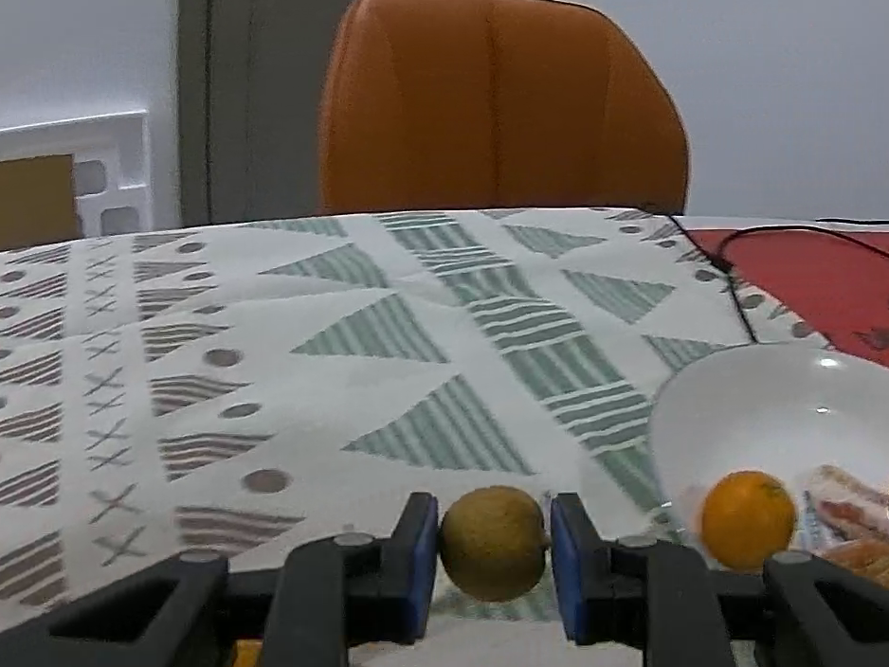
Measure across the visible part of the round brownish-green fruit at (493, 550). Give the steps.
Actual size ≈ 2.3 cm
Opposite edges: (493, 486), (493, 603)
Size in pixels = 603 - 486 = 117 px
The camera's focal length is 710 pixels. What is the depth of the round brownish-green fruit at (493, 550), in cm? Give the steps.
Depth = focal length · actual size / size in pixels = 710 · 2.3 / 117 = 14.0 cm
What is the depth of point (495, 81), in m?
0.79
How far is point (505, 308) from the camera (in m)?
0.41
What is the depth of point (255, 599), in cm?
9.1
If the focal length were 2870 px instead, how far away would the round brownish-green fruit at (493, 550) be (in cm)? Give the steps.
Depth = focal length · actual size / size in pixels = 2870 · 2.3 / 117 = 56.4 cm
